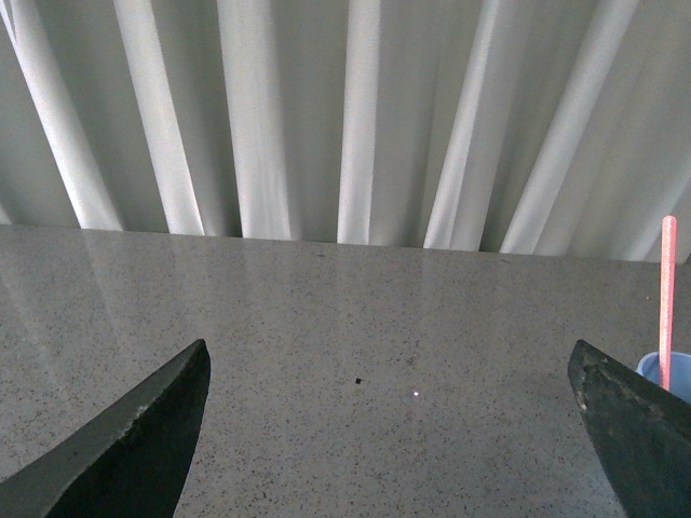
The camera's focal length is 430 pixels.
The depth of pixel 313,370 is 18 inches.
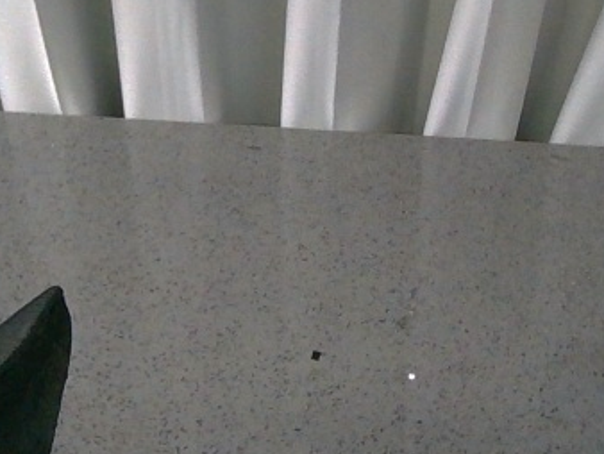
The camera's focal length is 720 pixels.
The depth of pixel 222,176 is 24 inches.
